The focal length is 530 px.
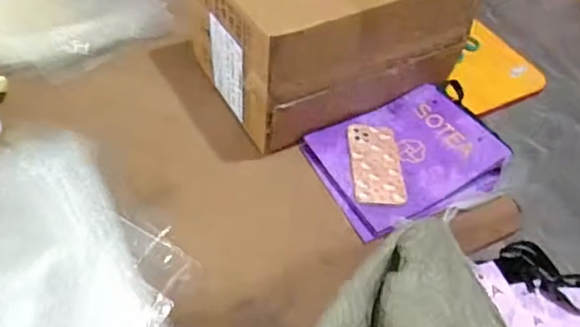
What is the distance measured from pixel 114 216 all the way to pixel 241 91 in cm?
27.5

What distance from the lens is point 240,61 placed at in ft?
2.64

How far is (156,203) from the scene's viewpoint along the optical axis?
2.618 ft

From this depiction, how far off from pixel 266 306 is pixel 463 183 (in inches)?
13.98

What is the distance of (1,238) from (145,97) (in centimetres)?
32.8

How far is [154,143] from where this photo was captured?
852 millimetres

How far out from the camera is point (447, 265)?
2.258ft

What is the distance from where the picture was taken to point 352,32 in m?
0.76

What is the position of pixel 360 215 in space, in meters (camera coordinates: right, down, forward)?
(0.106, 0.080, 0.803)

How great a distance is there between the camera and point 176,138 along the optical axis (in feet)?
2.84

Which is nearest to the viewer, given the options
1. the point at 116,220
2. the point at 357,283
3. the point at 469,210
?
the point at 357,283

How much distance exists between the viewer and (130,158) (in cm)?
82.9

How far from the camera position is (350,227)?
800 mm

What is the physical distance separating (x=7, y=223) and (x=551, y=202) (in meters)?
1.35

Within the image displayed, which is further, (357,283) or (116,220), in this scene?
(116,220)

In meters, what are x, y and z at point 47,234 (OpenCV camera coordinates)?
(-0.332, 0.096, 0.707)

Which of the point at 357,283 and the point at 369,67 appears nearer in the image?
the point at 357,283

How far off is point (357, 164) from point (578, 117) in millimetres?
1334

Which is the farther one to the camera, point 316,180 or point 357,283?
point 316,180

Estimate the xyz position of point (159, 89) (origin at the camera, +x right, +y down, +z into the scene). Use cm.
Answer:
(-22.7, -12.6, 91.1)

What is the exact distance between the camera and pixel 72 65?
93.4 cm

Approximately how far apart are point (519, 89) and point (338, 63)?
45.7 centimetres

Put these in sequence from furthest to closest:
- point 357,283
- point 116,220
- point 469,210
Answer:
1. point 469,210
2. point 116,220
3. point 357,283
